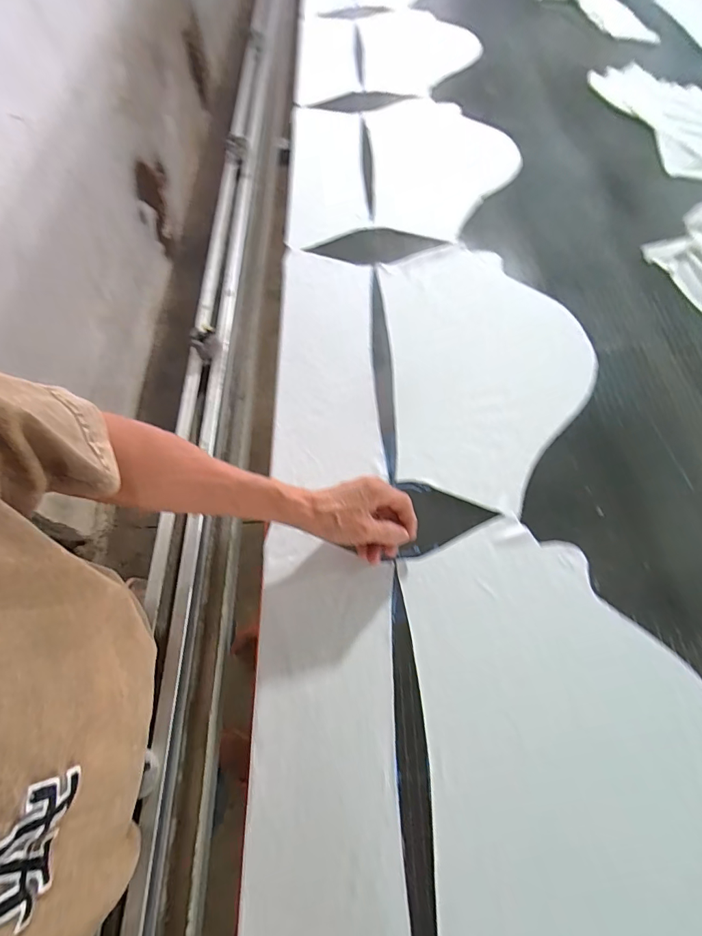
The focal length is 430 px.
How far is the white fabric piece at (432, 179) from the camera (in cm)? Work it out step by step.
Edge pixels: (372, 166), (521, 166)
True size ≈ 39.4 cm
Size in pixels = 521 - 372 = 149 px
Distance = focal length · true size / size in pixels = 430 · 39.4 / 149 = 113.7 cm
